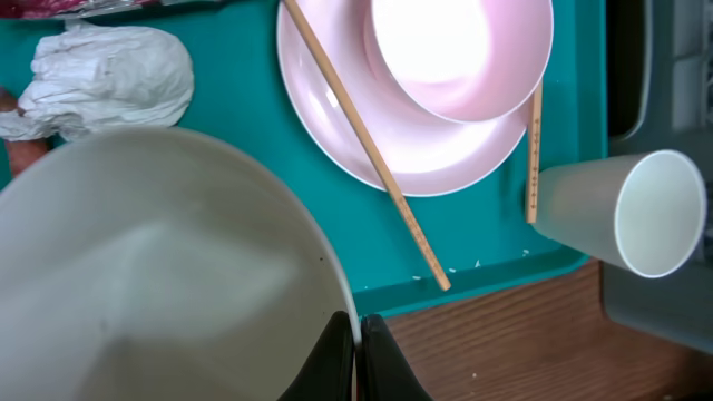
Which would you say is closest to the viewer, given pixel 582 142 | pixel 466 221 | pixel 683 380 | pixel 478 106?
pixel 478 106

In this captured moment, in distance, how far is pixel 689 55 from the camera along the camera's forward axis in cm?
24.9

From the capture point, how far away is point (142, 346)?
0.128m

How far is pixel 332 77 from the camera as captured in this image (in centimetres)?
20.8

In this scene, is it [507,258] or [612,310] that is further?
[612,310]

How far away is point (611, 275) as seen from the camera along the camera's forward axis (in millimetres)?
323

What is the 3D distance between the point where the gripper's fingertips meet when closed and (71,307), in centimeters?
9.6

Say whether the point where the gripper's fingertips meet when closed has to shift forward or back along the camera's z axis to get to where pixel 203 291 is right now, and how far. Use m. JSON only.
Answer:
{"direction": "forward", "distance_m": 0.034}

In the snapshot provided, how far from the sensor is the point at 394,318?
0.269 meters

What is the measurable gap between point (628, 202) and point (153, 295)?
0.931 ft

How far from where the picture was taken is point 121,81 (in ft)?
0.557

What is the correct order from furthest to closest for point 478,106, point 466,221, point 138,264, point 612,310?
point 612,310
point 466,221
point 478,106
point 138,264

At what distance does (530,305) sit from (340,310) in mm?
267

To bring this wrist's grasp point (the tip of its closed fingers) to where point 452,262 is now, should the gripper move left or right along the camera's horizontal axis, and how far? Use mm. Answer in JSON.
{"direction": "right", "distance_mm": 73}

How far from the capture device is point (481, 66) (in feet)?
0.847

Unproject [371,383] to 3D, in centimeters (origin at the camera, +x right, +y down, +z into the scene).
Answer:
(0.2, 3.1, 6.1)

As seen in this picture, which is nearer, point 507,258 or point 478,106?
point 478,106

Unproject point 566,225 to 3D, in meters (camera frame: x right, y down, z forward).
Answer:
(0.144, 0.016, 0.248)

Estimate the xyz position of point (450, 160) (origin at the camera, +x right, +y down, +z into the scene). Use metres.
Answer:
(0.066, -0.029, 0.258)

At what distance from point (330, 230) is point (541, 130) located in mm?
186

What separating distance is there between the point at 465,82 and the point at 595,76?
117 mm

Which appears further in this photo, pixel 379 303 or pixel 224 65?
pixel 379 303

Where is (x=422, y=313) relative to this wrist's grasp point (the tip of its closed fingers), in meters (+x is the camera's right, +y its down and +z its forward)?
(0.050, 0.051, 0.181)

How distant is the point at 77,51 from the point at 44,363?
13.7cm

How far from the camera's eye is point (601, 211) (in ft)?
0.717

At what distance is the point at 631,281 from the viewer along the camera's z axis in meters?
0.307

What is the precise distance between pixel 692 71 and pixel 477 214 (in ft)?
0.571
